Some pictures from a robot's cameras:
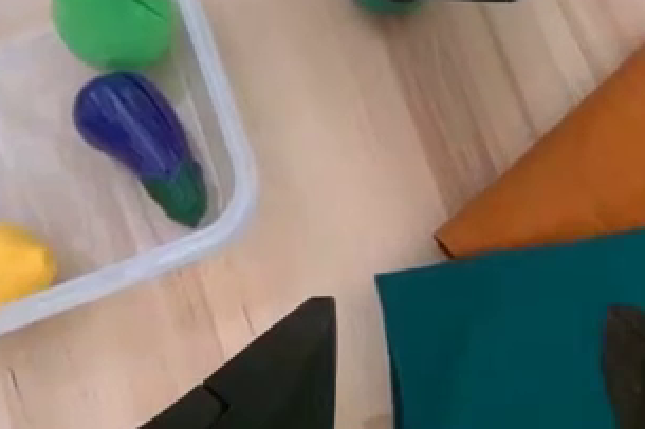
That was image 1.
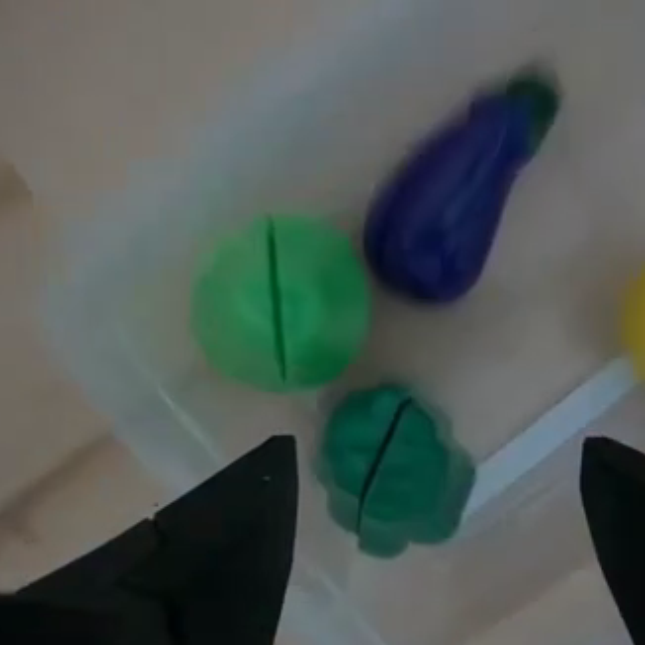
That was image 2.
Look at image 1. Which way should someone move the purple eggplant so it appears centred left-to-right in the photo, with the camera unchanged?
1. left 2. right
2
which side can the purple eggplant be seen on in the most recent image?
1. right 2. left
1
